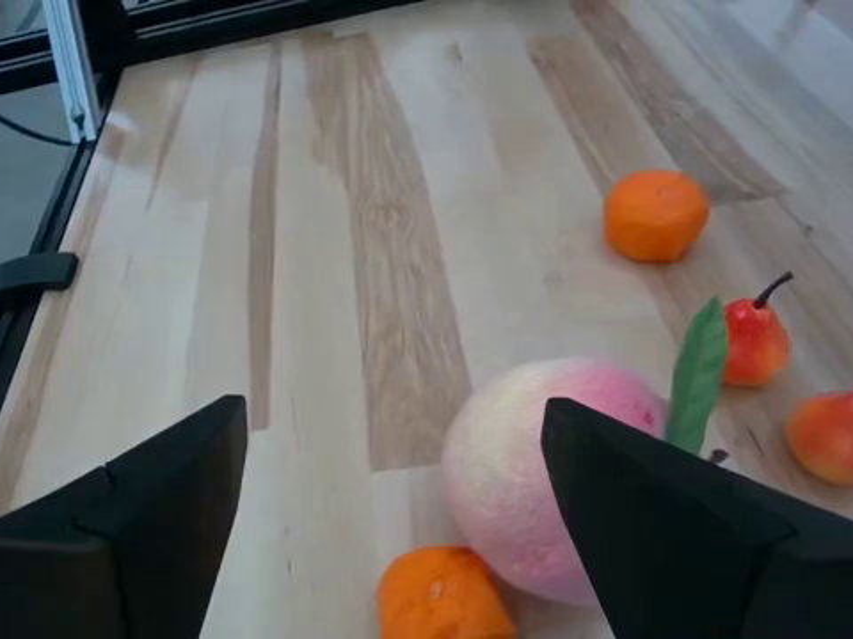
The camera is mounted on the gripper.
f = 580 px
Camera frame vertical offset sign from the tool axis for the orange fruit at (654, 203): Up.
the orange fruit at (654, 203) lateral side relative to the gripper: Right.
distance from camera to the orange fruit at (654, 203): 10.0 in.
